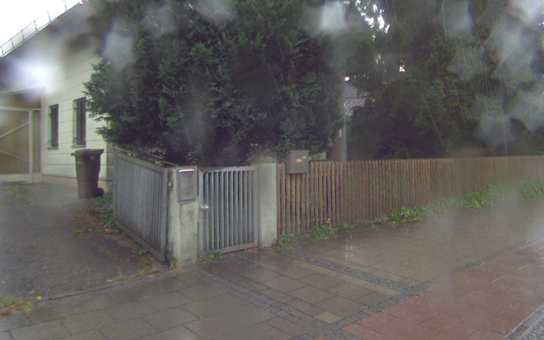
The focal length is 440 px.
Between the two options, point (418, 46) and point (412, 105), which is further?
point (418, 46)

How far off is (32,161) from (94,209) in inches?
249

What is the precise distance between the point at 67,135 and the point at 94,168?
3.18 meters

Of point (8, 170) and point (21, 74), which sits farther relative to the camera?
point (21, 74)

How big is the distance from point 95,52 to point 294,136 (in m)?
3.19

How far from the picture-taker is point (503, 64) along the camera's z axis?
11.5 meters

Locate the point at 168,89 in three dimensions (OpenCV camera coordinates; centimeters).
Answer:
(-133, -100, 561)

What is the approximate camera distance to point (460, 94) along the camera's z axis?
415 inches

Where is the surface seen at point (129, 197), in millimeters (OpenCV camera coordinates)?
(-1908, 352, 5902)

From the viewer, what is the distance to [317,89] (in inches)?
259

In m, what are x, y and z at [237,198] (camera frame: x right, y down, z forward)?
(-0.49, 0.38, 6.29)

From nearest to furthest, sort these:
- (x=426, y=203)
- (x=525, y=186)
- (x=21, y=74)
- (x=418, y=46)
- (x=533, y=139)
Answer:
(x=426, y=203), (x=525, y=186), (x=418, y=46), (x=21, y=74), (x=533, y=139)

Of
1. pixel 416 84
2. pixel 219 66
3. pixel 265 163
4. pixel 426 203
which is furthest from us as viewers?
pixel 416 84

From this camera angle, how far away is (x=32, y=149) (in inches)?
482

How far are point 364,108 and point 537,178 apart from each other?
17.2 feet

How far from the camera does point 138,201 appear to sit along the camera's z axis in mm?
5655

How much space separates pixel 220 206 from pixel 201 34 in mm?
2358

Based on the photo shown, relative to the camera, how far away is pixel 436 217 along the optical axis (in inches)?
337

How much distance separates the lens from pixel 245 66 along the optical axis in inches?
219

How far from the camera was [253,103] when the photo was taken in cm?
581

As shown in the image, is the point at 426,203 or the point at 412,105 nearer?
the point at 426,203

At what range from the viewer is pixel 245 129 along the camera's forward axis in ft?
19.6

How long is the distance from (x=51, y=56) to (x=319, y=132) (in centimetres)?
870
